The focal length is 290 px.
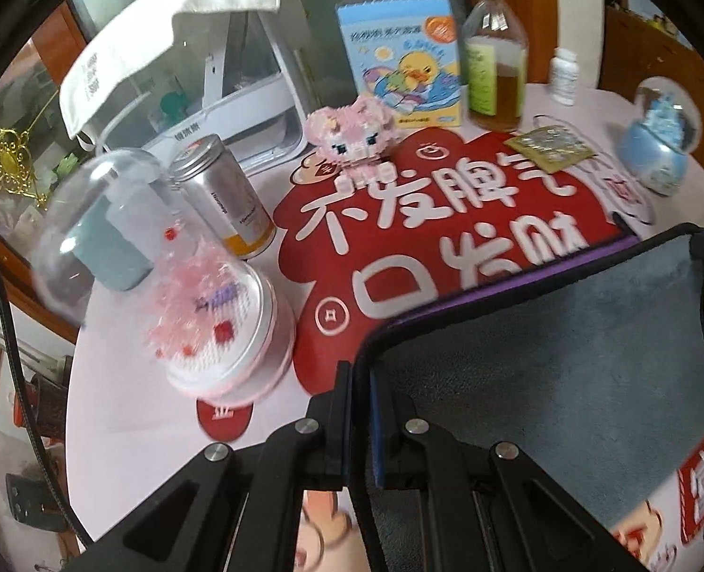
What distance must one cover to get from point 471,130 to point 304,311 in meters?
0.297

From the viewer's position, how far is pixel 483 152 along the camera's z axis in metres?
0.277

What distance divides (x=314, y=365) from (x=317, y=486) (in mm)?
132

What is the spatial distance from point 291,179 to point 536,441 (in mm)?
341

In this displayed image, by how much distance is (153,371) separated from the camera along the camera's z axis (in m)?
0.222

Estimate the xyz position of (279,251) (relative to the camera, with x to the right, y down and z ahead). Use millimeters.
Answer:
(-66, -31, 259)

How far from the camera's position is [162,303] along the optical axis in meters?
0.139

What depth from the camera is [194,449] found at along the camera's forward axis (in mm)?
176

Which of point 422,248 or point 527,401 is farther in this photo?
point 422,248

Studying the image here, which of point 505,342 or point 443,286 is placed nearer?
point 505,342

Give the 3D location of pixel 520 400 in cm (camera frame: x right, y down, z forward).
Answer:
(9.8, 6.6, 13.9)

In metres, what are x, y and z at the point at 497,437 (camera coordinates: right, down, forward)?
(0.083, 0.086, 0.134)

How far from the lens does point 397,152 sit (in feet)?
0.994

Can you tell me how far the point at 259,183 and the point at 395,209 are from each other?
181 millimetres

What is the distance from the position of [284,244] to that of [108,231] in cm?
21.0

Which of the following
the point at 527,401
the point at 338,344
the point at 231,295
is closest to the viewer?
the point at 527,401

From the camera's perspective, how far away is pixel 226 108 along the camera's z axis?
9.66 inches

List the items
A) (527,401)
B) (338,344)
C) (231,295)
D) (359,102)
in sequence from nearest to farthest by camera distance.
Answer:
(527,401)
(231,295)
(338,344)
(359,102)

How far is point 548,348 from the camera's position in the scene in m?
0.142

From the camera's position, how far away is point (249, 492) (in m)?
0.050

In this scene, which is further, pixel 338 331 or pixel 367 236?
pixel 367 236

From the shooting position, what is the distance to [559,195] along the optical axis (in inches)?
8.82

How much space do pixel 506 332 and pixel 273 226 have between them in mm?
221
